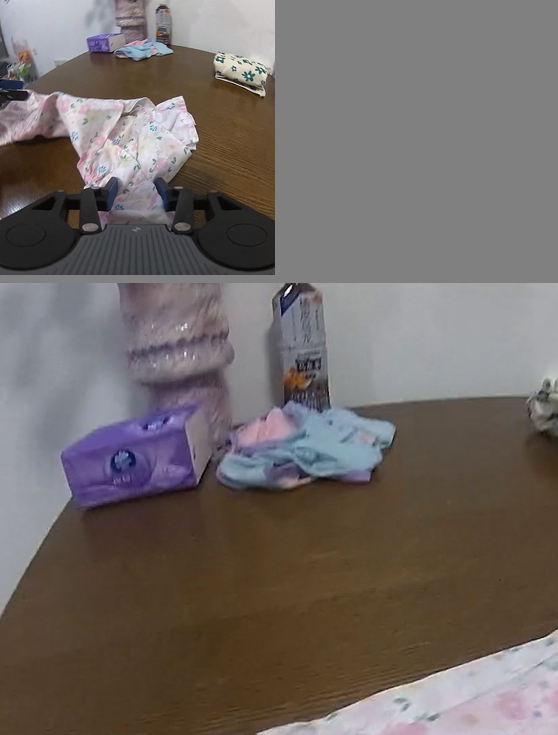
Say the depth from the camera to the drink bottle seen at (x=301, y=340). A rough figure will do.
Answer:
roughly 619mm
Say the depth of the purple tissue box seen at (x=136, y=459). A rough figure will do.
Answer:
roughly 483mm
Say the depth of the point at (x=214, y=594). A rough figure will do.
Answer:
roughly 328mm
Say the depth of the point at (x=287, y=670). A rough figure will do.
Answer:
roughly 255mm
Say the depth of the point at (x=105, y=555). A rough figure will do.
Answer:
roughly 409mm
